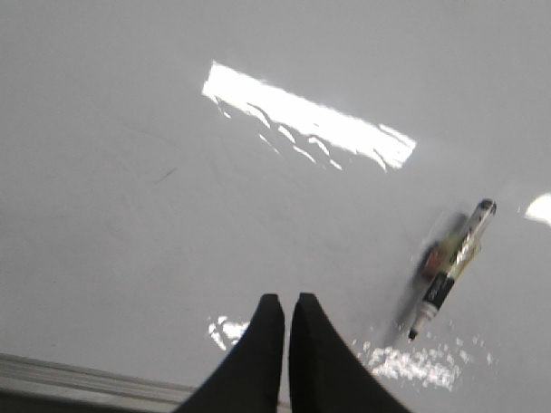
Query: lateral offset of the marker from the gripper fingers? (in centimetres) No need to be exact. Return JSON. Use signs: + is right.
Result: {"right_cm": 13}
Query: Is the marker still farther away than 11 cm along the line the tool tip is pointing? Return JSON.
Result: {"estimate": true}
